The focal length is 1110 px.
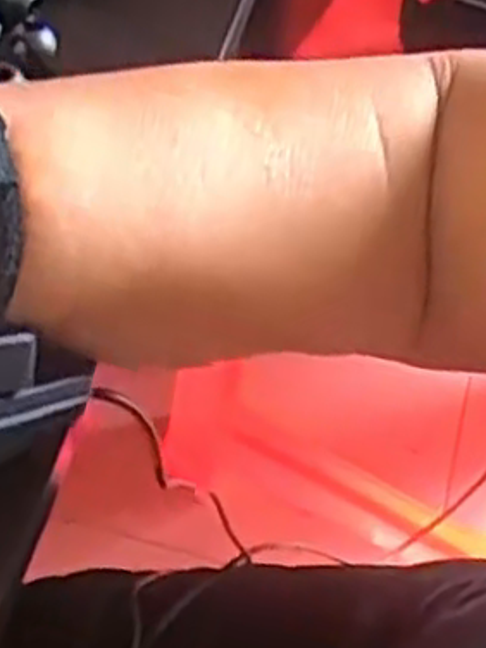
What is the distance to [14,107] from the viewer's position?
274 mm

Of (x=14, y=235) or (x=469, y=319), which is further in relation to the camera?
(x=469, y=319)

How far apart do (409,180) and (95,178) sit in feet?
0.29

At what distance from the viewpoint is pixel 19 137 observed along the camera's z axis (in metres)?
0.27

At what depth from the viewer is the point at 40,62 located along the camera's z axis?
0.37 meters

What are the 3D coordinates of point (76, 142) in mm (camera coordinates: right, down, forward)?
(-41, -45, 273)

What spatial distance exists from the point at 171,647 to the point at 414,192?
368 millimetres

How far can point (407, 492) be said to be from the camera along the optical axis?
2.981 feet

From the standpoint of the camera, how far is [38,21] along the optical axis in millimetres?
385

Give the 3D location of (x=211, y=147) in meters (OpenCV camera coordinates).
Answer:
(-0.008, -0.045, 0.283)

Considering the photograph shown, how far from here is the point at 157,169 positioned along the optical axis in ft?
0.91

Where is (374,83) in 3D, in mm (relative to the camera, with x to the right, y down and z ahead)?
(36, -67, 317)

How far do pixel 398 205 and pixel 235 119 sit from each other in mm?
51

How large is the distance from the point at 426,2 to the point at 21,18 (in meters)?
0.44

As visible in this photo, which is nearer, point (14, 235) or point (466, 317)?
point (14, 235)

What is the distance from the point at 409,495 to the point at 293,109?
0.65 metres

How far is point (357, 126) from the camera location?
0.30 m

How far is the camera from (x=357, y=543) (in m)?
1.00

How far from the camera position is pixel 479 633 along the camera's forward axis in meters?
0.42

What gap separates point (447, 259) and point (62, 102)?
0.11m
